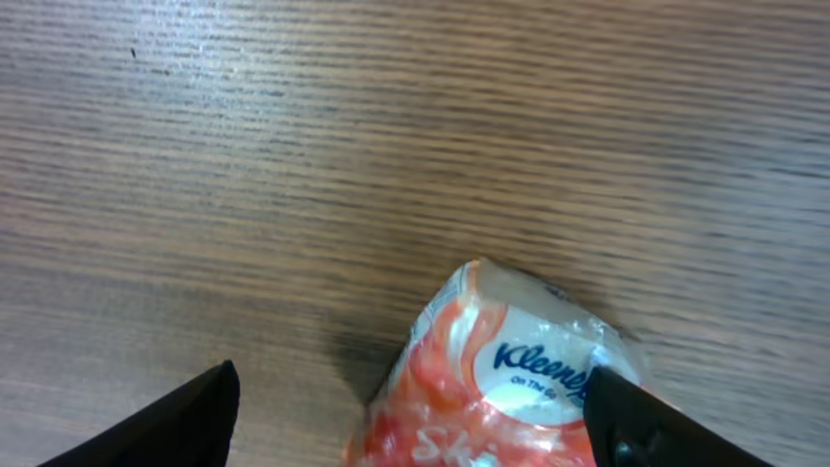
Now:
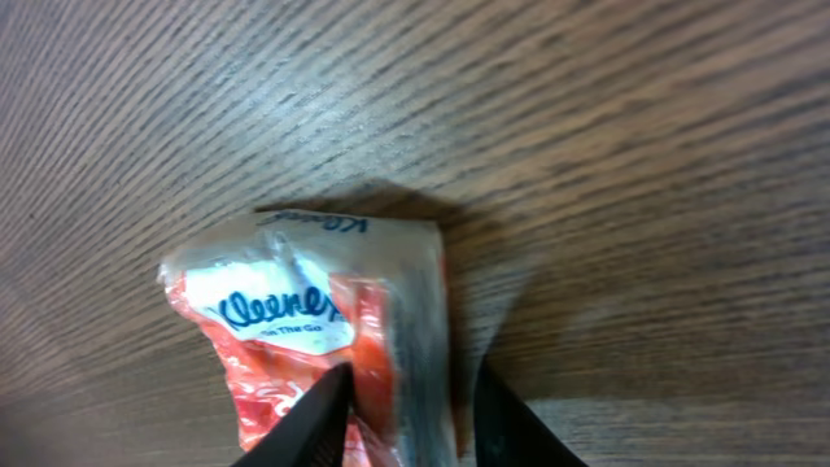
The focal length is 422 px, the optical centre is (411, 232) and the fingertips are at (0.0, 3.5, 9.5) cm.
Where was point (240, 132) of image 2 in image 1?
[567, 190]
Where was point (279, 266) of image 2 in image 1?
[588, 348]
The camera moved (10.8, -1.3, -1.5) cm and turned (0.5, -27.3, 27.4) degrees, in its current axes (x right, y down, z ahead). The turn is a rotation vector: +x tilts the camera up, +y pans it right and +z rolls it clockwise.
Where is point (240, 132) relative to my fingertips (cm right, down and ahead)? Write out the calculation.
In image 1: (567, 190)
Lens distortion: small
With the camera's turn undone = (567, 190) rotated by (-0.5, 27.3, -27.4) degrees = (803, 30)
Parallax in x = 803 - 240 = 563 px
Pixels from centre = 803 - 411 = 392 px
Depth = (focal length * move right - pixels from centre * move ahead) / parallax = (422 * 10.8 - 392 * (-1.5)) / 563 = (4557.6 - (-588)) / 563 = 5145.6 / 563 = 9.1 cm
Right of the camera = (x - centre x) * depth / focal length = (240 - 411) * 9.1 / 422 = -3.7 cm
Down from the camera = (y - centre y) * depth / focal length = (132 - 232) * 9.1 / 422 = -2.2 cm
From the fingertips = (right, down, depth) - fingertips = (-3.7, -2.2, 9.1) - (0.0, 3.5, 9.5) = (-3.7, -5.7, -0.4) cm
Would closing now pinch that exact spot? no
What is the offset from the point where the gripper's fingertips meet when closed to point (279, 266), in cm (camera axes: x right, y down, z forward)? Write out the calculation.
In image 1: (588, 348)
Lens distortion: small
With the camera's turn undone = (588, 348) rotated by (-0.5, 27.3, -27.4) degrees = (969, 205)
Parallax in x = 969 - 279 = 690 px
Pixels from centre = 969 - 411 = 558 px
Depth = (focal length * move right - pixels from centre * move ahead) / parallax = (422 * 10.8 - 558 * (-1.5)) / 690 = (4557.6 - (-837)) / 690 = 5394.6 / 690 = 7.8 cm
Right of the camera = (x - centre x) * depth / focal length = (279 - 411) * 7.8 / 422 = -2.4 cm
Down from the camera = (y - centre y) * depth / focal length = (266 - 232) * 7.8 / 422 = 0.6 cm
From the fingertips = (right, down, depth) - fingertips = (-2.4, 0.6, 7.8) - (0.0, 3.5, 9.5) = (-2.4, -2.9, -1.7) cm
Would closing now pinch that exact spot? no
